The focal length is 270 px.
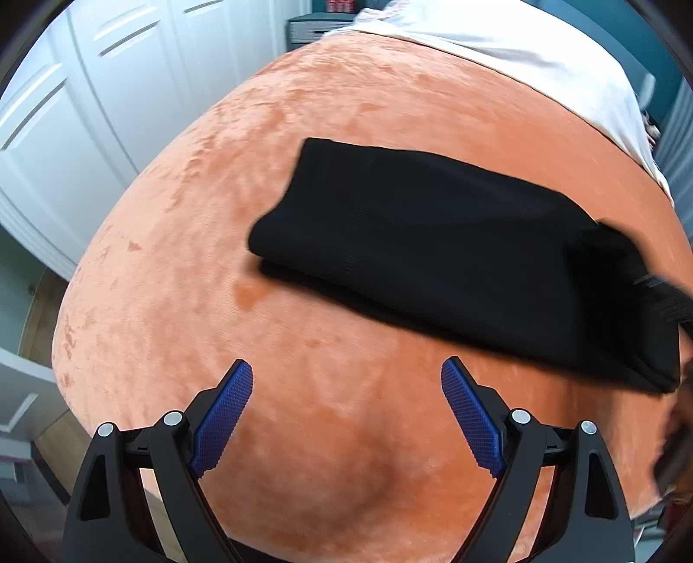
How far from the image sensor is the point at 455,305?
0.622 ft

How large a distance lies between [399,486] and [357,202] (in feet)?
0.739

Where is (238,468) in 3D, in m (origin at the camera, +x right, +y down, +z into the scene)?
(-0.076, 0.121, 0.143)

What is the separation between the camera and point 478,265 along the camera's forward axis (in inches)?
8.46

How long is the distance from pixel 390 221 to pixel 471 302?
9.4cm

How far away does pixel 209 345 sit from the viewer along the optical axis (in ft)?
0.588

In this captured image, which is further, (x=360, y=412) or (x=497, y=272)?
(x=497, y=272)

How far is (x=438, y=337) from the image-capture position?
194 mm

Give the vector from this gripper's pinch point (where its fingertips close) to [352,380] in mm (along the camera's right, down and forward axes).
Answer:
(2, 26, 46)

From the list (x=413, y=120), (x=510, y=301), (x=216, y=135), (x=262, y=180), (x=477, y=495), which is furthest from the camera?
(x=413, y=120)

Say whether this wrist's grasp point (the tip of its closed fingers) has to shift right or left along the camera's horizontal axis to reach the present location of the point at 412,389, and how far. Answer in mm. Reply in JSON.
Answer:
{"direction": "right", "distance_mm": 45}

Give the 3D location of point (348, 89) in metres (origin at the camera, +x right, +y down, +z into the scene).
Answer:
(-0.001, -0.345, 0.367)

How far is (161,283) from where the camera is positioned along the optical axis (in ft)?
0.647

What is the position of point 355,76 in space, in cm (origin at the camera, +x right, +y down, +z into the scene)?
(1.2, -42.1, 40.2)

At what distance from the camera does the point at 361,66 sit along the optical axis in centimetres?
43.1

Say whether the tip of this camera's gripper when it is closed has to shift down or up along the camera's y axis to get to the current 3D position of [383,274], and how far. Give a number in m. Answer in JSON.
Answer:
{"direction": "up", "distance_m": 0.046}

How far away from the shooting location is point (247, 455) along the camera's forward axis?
14.8 cm

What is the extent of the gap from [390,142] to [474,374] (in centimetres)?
28.1

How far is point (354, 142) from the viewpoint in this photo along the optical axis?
0.963 feet

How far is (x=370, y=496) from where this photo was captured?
5.52 inches

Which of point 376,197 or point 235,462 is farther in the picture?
point 376,197

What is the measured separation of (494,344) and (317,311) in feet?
0.456

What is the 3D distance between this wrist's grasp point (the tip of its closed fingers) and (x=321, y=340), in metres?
0.061

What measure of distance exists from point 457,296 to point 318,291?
108mm

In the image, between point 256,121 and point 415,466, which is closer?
point 415,466

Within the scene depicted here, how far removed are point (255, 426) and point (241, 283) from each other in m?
0.110

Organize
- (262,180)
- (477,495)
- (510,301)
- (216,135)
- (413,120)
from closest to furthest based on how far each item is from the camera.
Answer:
(477,495)
(510,301)
(262,180)
(216,135)
(413,120)
